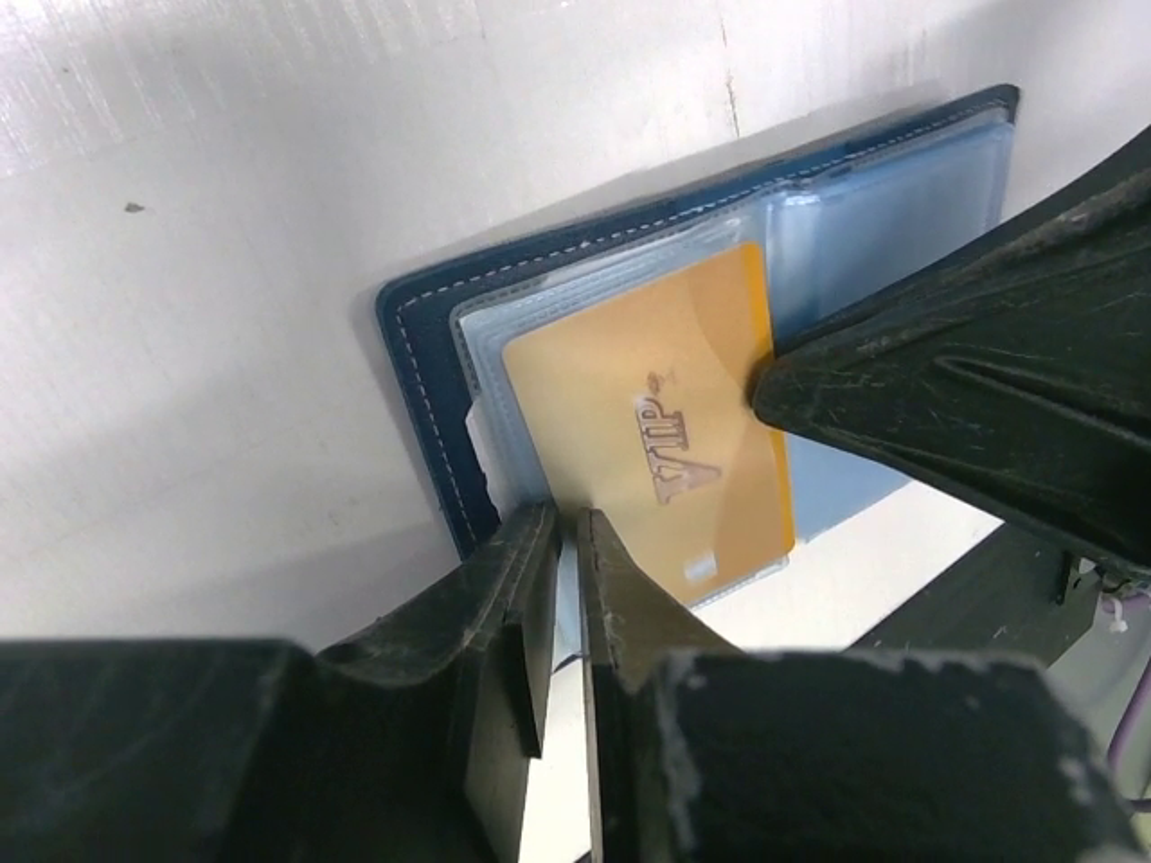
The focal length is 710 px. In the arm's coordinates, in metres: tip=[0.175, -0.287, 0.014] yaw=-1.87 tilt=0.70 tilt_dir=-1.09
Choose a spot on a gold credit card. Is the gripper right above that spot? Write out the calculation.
Gold credit card: at (630, 387)
Spot straight below the gripper: (561, 514)
Offset right in the image ≈ 0.015 m
Offset up in the image ≈ 0.027 m
Image right, in the arm's axes = (cos(yaw), sin(yaw)) = (cos(-1.87), sin(-1.87)) = (-0.295, -0.956)
Image up, in the arm's axes = (-sin(yaw), cos(yaw)) = (0.956, -0.295)
Move = offset right × image right + offset up × image up = 0.015 × (-0.295, -0.956) + 0.027 × (0.956, -0.295) = (0.021, -0.022) m
Target = tip + move = (0.175, -0.287) + (0.021, -0.022) = (0.196, -0.309) m
Length of the move = √(0.021² + (-0.022)²) = 0.030 m
Lined up (within 0.02 m)? 0.030 ≥ 0.02, so no
